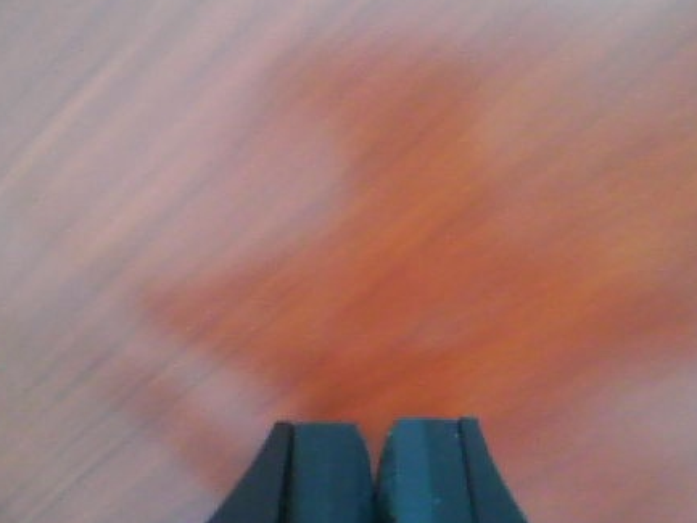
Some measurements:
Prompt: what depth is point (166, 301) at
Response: 15.7 centimetres

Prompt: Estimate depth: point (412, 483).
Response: 9.4 centimetres

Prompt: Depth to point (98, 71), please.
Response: 14.9 centimetres

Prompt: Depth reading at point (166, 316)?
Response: 15.7 centimetres

